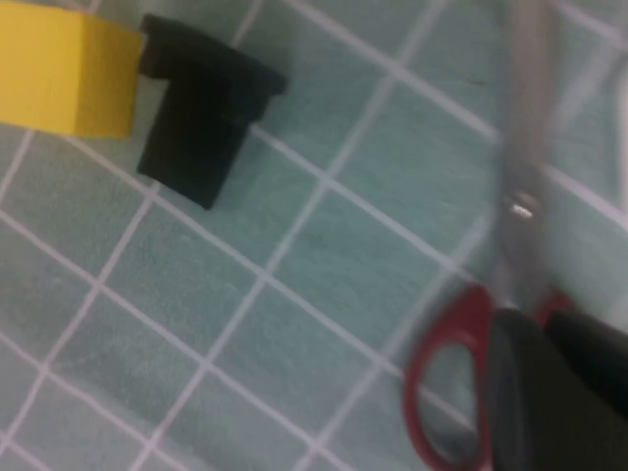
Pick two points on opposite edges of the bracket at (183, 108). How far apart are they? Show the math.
True size ≈ 4.8 cm
Edges: (147, 176), (220, 41)
Apparent size = √((220 - 147)² + (176 - 41)²) = 153 px
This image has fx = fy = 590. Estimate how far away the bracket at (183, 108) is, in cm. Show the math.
Depth = focal length · true size / apparent size = 590 · 4.8 / 153 = 18.5 cm
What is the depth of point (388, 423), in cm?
20.6
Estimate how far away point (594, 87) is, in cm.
17.6
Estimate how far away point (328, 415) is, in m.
0.210
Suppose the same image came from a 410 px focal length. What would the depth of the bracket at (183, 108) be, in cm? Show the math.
Depth = focal length · true size / apparent size = 410 · 4.8 / 153 = 12.9 cm
